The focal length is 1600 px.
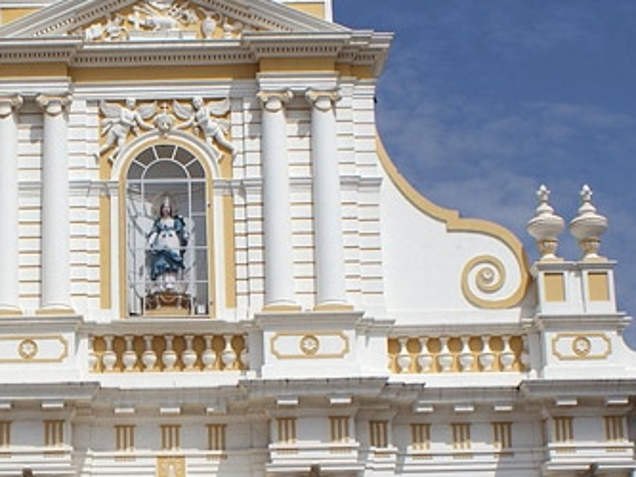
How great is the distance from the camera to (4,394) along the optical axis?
24100mm

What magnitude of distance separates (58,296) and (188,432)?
3013mm

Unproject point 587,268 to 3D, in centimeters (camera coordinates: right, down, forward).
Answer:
(434, 49, 2643)

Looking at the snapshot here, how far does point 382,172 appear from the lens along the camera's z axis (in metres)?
27.2

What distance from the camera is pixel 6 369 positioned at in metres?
24.7

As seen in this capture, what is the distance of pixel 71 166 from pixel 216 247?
2774 millimetres

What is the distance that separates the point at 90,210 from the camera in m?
26.4

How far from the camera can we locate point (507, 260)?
26.9 m

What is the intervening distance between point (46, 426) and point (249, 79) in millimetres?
6903

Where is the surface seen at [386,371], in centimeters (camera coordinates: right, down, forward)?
(110, 212, 2562)

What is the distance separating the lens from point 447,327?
2614cm

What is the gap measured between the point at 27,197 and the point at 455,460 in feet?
26.9

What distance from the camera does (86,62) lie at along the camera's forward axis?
2692 centimetres

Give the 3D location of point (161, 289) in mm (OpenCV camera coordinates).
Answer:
(-2588, 831, 26412)

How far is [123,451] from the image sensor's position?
2508 centimetres

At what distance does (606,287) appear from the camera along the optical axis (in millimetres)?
26421

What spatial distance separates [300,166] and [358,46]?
226 centimetres

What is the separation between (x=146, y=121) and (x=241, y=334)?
4.09 m
